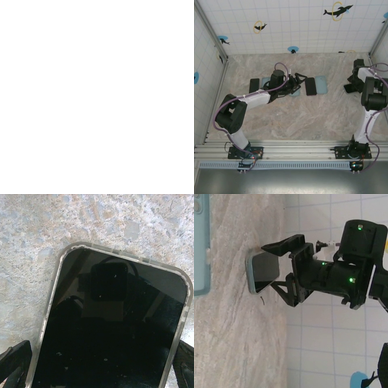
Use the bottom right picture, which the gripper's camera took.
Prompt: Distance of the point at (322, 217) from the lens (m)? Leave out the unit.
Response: 0.663

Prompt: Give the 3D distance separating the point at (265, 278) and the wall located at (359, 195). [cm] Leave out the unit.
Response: 37.7

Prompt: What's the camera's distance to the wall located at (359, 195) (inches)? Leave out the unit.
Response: 24.9

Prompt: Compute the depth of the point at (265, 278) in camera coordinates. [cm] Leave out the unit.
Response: 46.0

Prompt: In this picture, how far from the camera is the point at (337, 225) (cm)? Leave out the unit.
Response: 65.3

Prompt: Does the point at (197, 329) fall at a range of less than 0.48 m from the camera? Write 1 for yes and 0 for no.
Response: 1

